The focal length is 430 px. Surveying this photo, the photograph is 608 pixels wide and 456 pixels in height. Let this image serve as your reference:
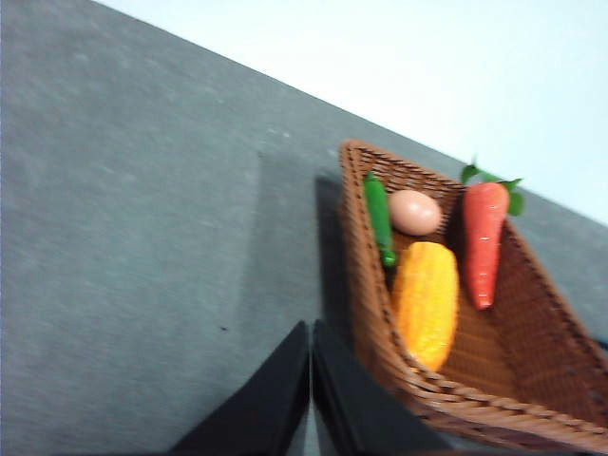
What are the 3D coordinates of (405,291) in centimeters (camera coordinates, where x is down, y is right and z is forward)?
(4.4, 6.6, 30.1)

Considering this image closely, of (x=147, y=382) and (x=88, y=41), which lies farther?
(x=88, y=41)

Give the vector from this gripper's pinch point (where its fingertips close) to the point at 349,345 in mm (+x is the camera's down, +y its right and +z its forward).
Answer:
(55, 27, 191)

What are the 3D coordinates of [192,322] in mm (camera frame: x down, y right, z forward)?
(60, -75, 274)

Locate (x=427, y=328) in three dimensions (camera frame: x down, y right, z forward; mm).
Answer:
(63, 73, 272)

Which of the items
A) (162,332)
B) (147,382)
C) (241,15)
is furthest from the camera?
(241,15)

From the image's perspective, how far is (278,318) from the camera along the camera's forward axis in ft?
1.007

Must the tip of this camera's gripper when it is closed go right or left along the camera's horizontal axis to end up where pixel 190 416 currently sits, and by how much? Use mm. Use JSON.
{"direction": "left", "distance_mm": 64}

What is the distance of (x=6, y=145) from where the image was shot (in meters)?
0.329

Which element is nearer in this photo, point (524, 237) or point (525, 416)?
point (525, 416)

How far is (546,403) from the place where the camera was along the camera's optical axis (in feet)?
1.061

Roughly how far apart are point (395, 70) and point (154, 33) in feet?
1.279

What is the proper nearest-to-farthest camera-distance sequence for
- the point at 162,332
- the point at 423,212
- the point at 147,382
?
the point at 147,382 → the point at 162,332 → the point at 423,212

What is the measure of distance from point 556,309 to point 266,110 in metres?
0.429

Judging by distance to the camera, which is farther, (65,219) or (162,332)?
(65,219)

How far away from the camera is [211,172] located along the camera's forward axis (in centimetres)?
41.9

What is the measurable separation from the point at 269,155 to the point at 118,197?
203 millimetres

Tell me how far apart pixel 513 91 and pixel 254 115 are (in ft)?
1.544

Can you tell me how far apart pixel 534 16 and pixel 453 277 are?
575 millimetres

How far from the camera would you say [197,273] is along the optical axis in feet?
1.012

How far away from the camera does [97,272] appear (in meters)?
0.273

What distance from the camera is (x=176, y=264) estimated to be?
0.307m

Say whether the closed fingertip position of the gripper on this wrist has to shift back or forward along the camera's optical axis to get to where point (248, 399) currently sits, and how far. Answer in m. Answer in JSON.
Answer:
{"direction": "back", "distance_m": 0.043}

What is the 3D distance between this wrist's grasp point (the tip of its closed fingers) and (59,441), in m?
0.150

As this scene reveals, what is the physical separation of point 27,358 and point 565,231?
767 millimetres

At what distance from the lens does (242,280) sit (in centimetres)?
32.2

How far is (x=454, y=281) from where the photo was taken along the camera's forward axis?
32.4 cm
